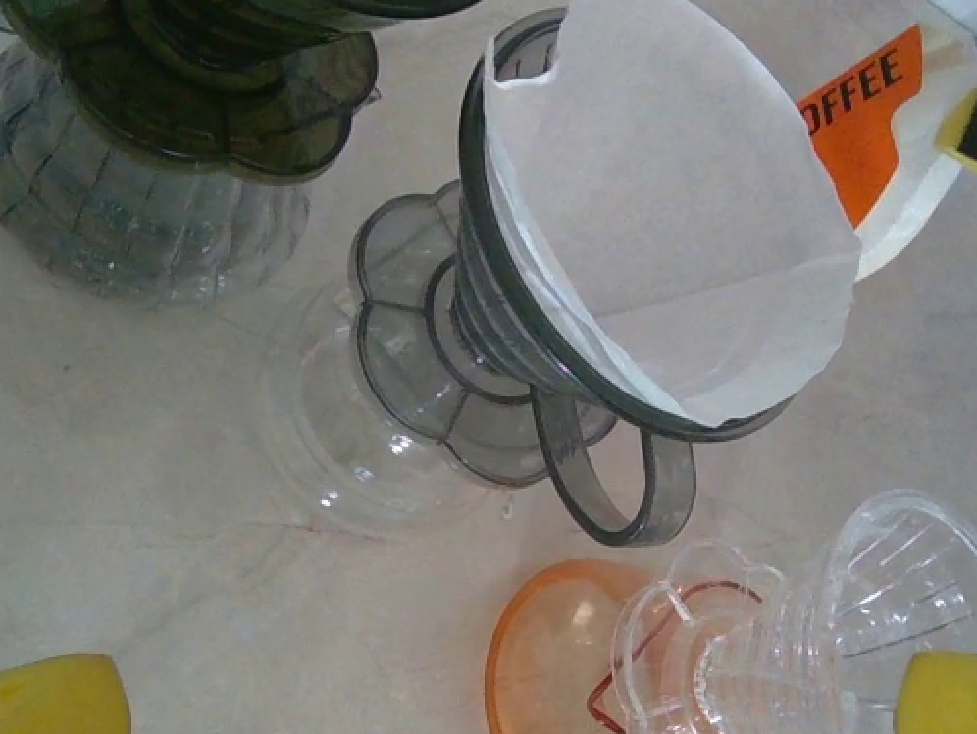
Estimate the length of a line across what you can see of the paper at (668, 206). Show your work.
Physical size ≈ 8.2 cm
Edges: (549, 73), (816, 372)
Size in pixels = √((816 - 549)² + (372 - 73)²) = 401 px
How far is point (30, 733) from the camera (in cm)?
7.6
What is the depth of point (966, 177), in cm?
69.2
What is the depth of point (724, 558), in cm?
39.8
